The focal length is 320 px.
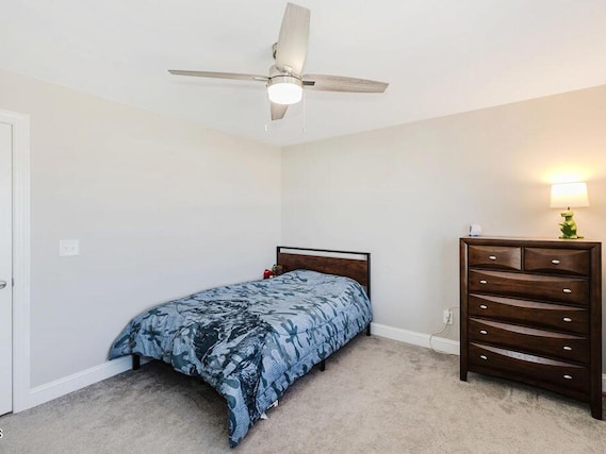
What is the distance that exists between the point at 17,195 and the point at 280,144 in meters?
2.91

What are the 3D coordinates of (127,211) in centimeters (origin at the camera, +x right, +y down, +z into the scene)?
(-161, -15, 292)

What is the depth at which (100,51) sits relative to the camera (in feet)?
6.64

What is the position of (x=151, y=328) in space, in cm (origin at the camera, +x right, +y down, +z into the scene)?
(-126, 84, 265)

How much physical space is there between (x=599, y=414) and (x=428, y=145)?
2.56 m

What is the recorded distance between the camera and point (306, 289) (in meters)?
3.36

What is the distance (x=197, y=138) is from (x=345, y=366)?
9.21 ft

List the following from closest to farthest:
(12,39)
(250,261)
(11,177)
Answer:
(12,39)
(11,177)
(250,261)

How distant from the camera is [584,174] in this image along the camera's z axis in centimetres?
258

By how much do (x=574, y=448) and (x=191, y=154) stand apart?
386cm

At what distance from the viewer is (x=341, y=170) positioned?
3.99 metres

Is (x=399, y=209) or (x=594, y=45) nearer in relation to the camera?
(x=594, y=45)

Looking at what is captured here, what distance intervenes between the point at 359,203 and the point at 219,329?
2.27 metres

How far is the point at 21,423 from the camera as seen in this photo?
216cm

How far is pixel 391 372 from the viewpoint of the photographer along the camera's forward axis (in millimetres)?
2832

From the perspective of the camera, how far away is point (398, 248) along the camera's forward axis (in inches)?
140

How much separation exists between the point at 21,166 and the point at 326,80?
2273 mm

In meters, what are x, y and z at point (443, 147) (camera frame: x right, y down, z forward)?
(1.46, -0.83, 3.26)

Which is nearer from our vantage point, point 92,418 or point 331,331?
point 92,418

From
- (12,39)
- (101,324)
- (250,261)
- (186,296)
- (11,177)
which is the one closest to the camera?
(12,39)

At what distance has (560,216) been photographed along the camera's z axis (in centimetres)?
266

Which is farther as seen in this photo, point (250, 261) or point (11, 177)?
point (250, 261)

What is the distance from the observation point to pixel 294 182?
447 centimetres
